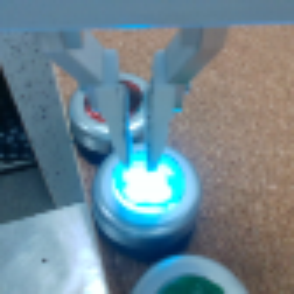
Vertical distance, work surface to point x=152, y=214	39 mm
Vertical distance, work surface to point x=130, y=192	43 mm
